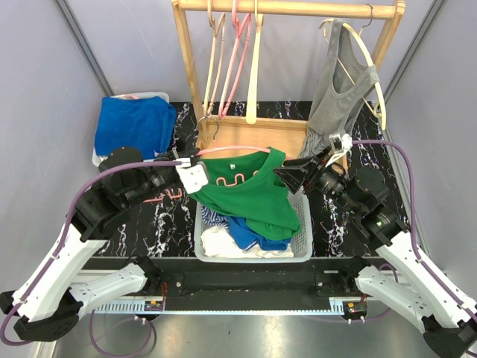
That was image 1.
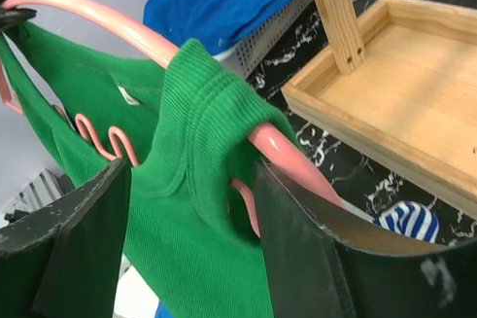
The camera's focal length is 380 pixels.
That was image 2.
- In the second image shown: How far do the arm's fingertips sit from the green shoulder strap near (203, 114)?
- 22 millimetres
